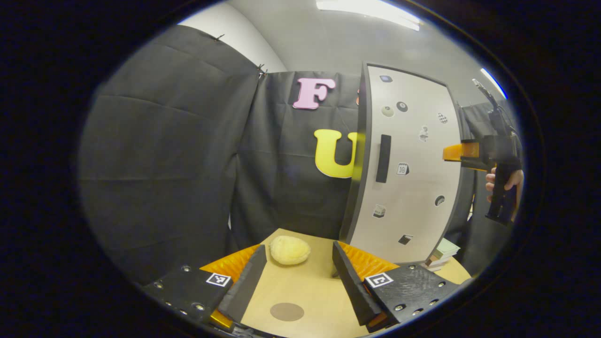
<question>How far back from the lens is the surface at (184, 92)?</question>
<answer>I'd say 61.2 cm.</answer>
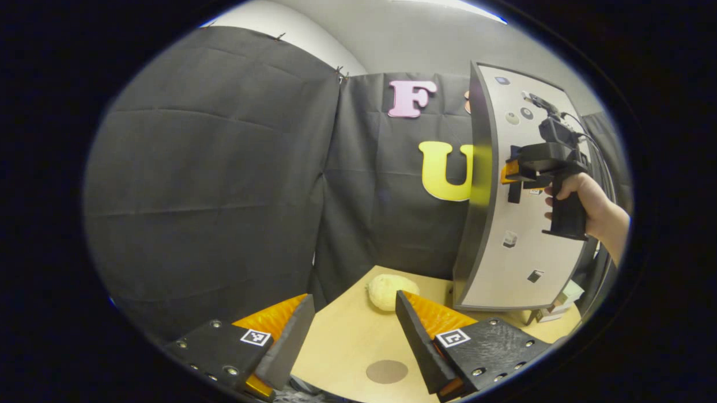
<question>How far back from the lens is the wooden table seen at (344, 340)?</question>
<answer>I'd say 41.5 cm.</answer>
